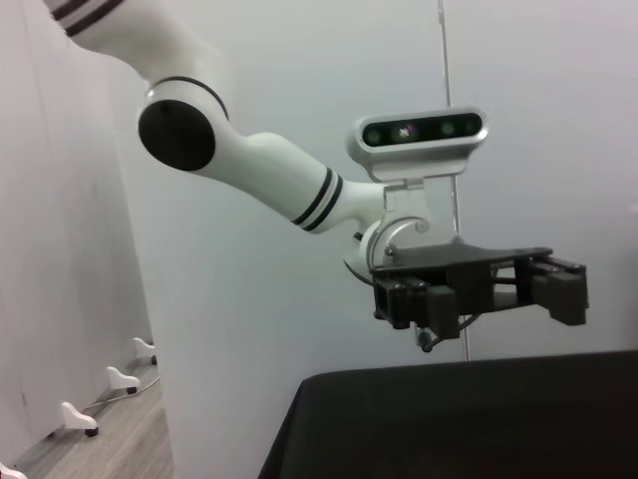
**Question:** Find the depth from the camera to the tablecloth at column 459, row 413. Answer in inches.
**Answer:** 24.1

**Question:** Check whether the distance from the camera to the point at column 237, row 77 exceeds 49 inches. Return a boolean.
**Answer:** False

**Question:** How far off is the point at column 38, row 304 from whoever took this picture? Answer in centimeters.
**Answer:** 168.5

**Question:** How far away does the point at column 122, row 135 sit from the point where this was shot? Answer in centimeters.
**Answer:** 72.5

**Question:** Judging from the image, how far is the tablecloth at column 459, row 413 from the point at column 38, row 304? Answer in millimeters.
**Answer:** 1419

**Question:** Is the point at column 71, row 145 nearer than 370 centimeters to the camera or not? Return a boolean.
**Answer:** True

